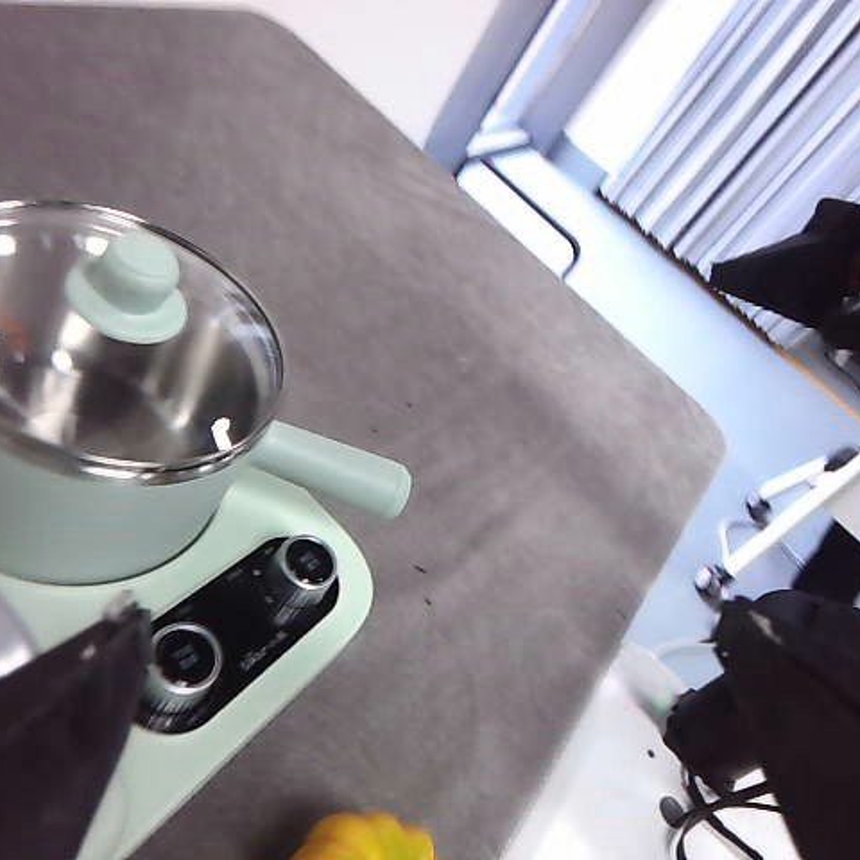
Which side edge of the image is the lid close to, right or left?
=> left
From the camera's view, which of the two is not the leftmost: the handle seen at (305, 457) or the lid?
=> the handle
